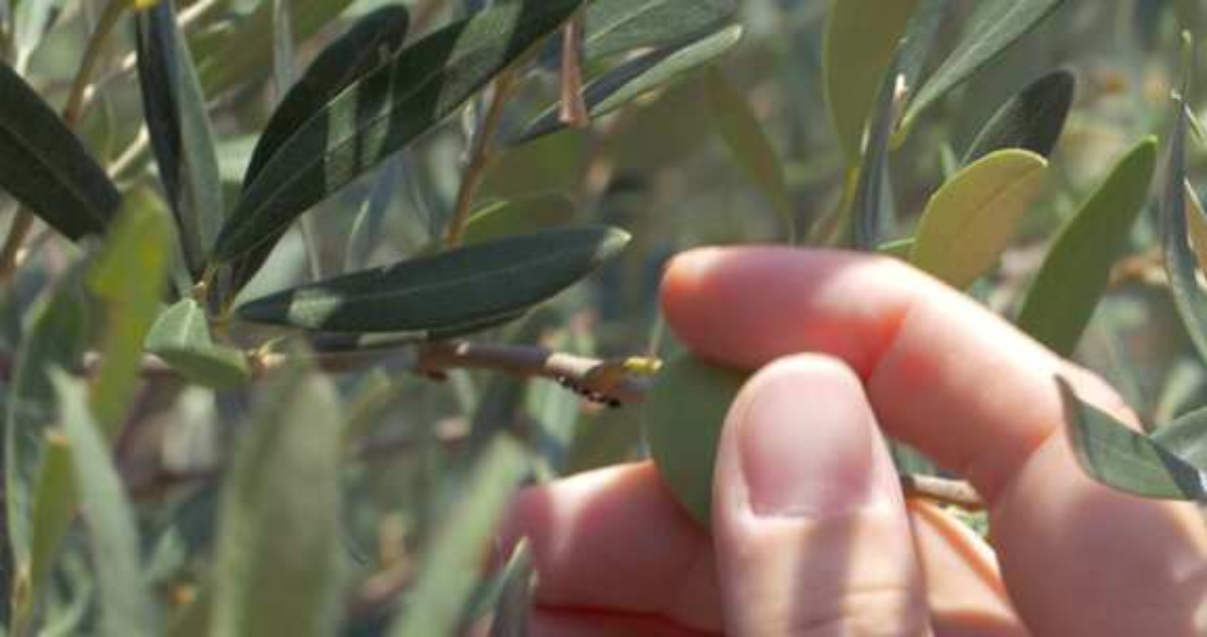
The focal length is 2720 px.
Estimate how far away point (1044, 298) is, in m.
0.307
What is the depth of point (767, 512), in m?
0.280
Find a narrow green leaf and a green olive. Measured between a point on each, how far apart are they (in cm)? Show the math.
Narrow green leaf: at (447, 286), depth ≈ 29.0 cm
Green olive: at (690, 426), depth ≈ 29.9 cm
Gap across the image ≈ 3.0 cm
Depth gap = 29.9 - 29.0 = 0.9 cm
Straight-line distance = √(gap across the image² + depth gap²) = √(3.0² + 0.9²) = 3.1 cm
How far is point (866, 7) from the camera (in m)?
0.300
